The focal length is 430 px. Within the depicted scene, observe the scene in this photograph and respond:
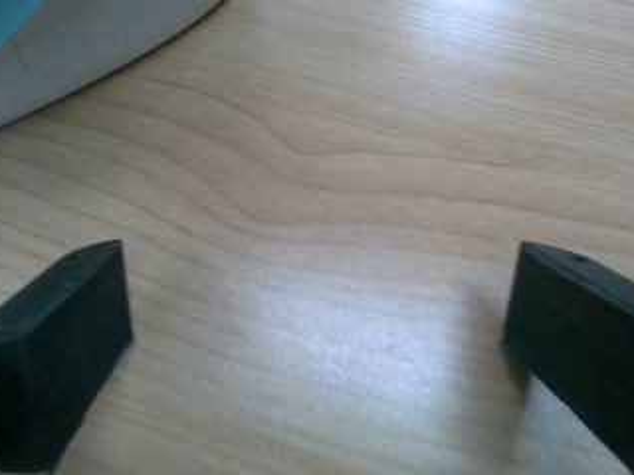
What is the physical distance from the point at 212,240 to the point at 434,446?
69 millimetres

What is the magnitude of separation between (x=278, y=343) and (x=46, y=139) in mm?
92

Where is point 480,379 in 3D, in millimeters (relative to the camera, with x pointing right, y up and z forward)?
(36, -32, 99)

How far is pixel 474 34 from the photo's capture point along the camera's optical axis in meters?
0.152

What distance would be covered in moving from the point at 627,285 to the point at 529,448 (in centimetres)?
4.2

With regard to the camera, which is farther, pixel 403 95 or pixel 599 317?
pixel 403 95

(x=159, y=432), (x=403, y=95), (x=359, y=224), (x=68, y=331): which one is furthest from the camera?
(x=403, y=95)

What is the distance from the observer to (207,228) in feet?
0.364

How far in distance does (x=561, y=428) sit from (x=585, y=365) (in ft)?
0.108

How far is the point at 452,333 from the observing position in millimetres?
104

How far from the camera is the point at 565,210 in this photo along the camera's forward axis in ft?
0.399

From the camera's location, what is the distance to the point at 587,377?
2.82 inches

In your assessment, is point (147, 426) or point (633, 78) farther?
point (633, 78)

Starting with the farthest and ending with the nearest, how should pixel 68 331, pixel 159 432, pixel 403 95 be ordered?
pixel 403 95 > pixel 159 432 > pixel 68 331

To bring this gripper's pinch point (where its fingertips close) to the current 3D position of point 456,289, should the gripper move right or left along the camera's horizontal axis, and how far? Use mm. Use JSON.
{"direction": "right", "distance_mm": 35}

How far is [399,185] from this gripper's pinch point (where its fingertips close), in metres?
0.033

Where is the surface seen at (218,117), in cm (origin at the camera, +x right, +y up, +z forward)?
(-3.0, 3.6, 12.8)

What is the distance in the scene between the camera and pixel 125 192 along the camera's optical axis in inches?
4.50

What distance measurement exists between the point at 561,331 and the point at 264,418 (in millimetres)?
59

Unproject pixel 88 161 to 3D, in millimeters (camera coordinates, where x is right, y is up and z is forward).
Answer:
(-66, 22, 118)

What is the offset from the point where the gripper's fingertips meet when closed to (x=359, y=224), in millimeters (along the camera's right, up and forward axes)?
(12, 10, 2)

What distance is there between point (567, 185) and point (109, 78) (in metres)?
0.141

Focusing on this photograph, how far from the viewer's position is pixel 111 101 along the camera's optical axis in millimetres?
129

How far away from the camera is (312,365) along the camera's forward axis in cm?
9.7

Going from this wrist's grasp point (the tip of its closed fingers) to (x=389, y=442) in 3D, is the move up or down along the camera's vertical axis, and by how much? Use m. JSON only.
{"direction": "down", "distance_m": 0.036}

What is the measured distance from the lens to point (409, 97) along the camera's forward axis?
137 millimetres
